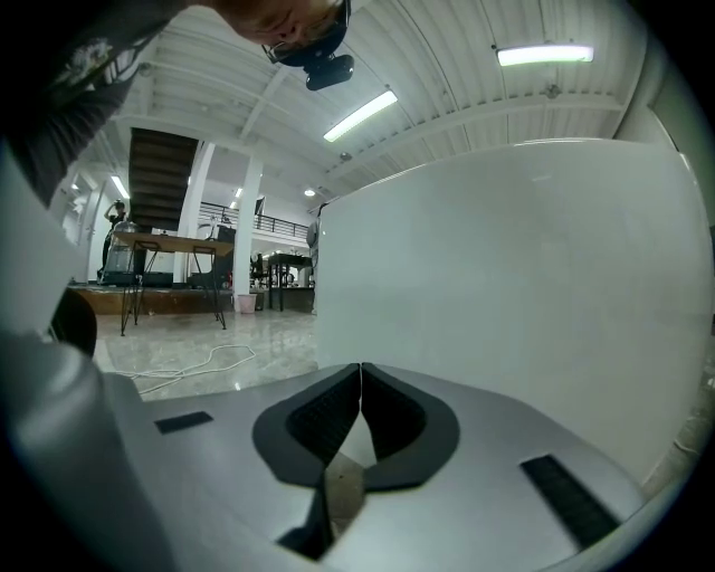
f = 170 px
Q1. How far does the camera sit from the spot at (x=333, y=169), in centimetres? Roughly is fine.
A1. 325 centimetres

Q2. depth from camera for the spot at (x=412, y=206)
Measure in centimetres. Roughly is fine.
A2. 24 centimetres

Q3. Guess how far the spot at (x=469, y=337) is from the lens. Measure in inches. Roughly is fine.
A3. 7 inches

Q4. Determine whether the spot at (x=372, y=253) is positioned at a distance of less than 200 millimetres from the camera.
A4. no

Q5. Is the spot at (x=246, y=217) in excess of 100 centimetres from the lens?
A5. yes

